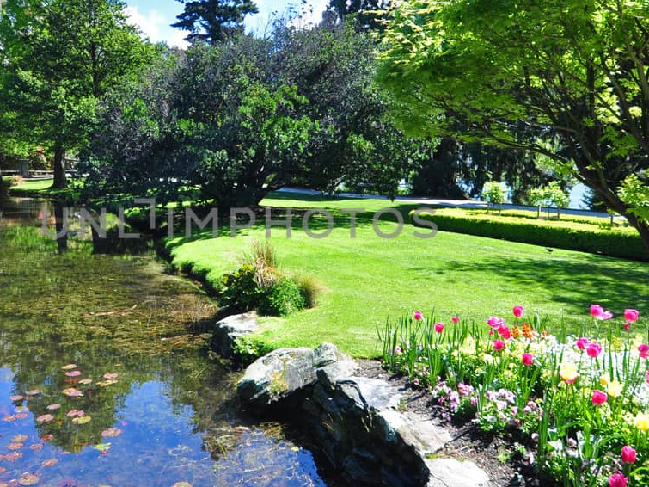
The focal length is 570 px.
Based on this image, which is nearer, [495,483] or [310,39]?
[495,483]

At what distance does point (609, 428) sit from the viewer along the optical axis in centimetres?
451

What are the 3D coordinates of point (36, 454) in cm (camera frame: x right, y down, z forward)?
(-283, 206, 529)

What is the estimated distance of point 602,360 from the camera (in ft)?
19.4

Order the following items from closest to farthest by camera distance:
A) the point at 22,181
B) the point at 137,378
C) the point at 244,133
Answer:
1. the point at 137,378
2. the point at 244,133
3. the point at 22,181

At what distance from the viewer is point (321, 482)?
5477 millimetres

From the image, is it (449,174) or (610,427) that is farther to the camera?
(449,174)

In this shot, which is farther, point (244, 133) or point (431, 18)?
point (244, 133)

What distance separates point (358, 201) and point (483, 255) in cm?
1316

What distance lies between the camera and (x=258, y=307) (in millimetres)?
9484

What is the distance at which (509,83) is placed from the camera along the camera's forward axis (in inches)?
197

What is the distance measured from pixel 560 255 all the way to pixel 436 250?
2.65m

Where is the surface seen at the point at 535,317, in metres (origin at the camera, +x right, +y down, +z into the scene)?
(2.39, 0.85, 7.24)

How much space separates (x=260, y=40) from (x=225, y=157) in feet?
17.0

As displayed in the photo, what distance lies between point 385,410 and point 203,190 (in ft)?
48.5

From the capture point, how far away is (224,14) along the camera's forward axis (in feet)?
131

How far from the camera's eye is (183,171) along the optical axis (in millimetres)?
18244

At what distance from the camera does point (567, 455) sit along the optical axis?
4392 millimetres

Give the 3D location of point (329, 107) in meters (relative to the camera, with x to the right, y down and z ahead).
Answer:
(0.02, -4.63, 19.32)

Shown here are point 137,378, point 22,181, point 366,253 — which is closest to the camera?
point 137,378

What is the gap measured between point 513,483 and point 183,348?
5.43 m

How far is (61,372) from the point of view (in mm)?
7346

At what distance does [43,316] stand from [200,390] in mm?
4440
